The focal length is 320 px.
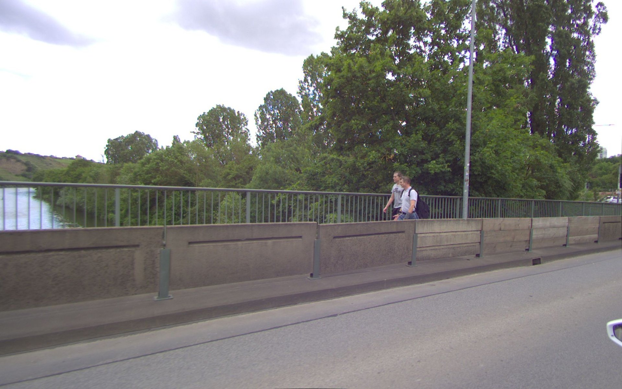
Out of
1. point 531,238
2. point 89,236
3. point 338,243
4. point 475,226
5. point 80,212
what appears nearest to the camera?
point 89,236

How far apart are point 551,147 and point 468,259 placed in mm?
21659

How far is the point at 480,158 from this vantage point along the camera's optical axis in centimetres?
1076

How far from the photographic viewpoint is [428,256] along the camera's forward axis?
642 centimetres

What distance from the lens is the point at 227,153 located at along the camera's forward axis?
5637cm

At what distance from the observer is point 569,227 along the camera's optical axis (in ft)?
30.9

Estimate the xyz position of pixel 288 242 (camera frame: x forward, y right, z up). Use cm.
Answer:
(458, -36, -63)

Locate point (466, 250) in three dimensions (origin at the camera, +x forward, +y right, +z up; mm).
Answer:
(6824, 3280, -1093)

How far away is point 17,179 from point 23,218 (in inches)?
23.6

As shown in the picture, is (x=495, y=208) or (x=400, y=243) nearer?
(x=400, y=243)

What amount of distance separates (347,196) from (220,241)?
440 inches

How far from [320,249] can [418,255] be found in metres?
2.27

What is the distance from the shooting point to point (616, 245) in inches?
402

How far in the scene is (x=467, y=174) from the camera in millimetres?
11786

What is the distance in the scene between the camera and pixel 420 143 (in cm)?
1122

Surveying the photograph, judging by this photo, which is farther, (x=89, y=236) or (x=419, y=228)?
(x=419, y=228)

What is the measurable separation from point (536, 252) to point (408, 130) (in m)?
6.67

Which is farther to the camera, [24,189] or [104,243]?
[24,189]

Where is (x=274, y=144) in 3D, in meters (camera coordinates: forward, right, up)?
(54.25, -6.54, 8.52)

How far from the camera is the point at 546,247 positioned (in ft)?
27.3

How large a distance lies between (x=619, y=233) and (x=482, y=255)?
9.40m

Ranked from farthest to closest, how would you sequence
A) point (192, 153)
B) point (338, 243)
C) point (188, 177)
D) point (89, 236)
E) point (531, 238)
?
point (188, 177) > point (192, 153) > point (531, 238) > point (338, 243) > point (89, 236)

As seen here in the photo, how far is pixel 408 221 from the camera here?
5888mm
